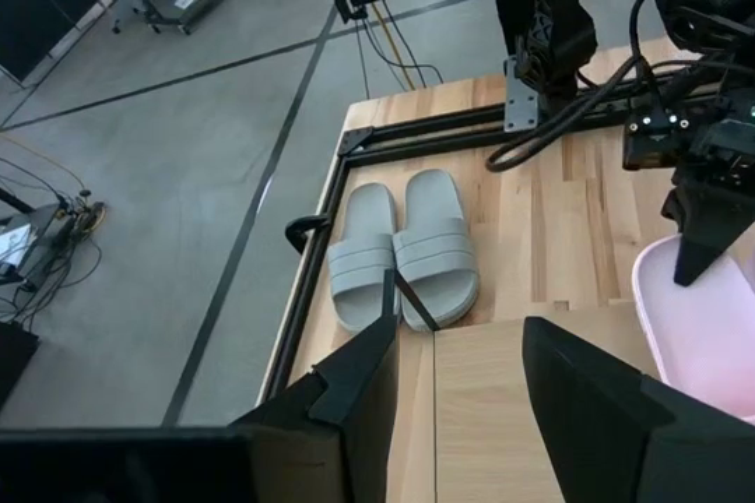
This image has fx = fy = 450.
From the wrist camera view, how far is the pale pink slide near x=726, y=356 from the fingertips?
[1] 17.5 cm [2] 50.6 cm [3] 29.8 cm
3
